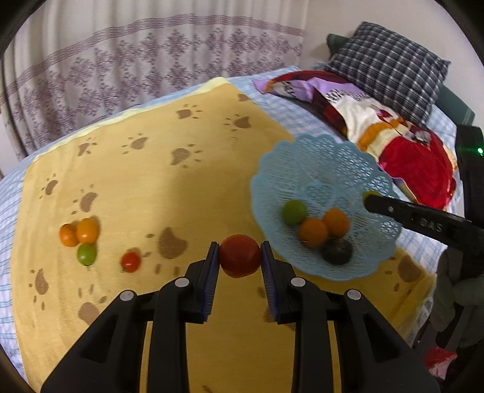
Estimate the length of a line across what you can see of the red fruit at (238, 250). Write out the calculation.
Actual size ≈ 2.8 cm
Opposite edges: (234, 235), (245, 276)
Size in the image = √((245 - 234)² + (276 - 235)²) = 42 px
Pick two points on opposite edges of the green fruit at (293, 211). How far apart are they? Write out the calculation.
Actual size ≈ 3.6 cm
Opposite edges: (284, 222), (303, 202)
Size in the image = √((303 - 284)² + (222 - 202)²) = 28 px
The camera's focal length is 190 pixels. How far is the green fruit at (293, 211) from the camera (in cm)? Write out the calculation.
Distance = focal length × actual size / size in the image = 190 × 3.6 / 28 = 24.4 cm
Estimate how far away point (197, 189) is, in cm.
26.8
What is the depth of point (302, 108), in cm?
45.8
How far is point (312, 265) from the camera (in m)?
0.186
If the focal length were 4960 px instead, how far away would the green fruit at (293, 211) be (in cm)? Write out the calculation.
Distance = focal length × actual size / size in the image = 4960 × 3.6 / 28 = 637.7 cm
